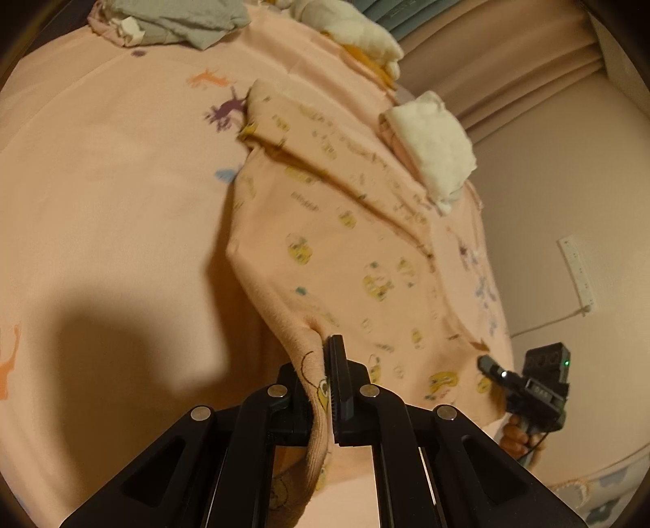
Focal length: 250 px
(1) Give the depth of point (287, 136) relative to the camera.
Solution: I'd say 24.0 cm.
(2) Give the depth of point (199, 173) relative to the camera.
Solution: I'd say 16.6 cm.
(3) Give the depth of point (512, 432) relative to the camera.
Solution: I'd say 21.5 cm.
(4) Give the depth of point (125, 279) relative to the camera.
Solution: I'd say 10.5 cm.
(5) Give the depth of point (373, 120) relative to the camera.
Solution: I'd say 47.9 cm.
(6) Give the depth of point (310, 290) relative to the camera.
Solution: I'd say 18.2 cm.
